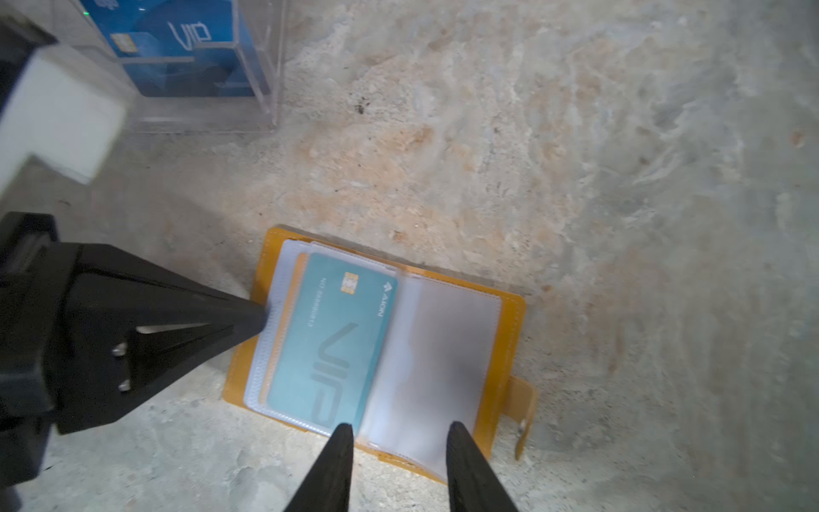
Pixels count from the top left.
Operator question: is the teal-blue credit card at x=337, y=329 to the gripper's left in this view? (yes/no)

yes

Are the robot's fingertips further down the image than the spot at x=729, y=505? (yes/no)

No.

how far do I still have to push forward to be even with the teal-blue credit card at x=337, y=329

7.5 centimeters forward.

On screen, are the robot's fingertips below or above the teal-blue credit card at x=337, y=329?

Below.

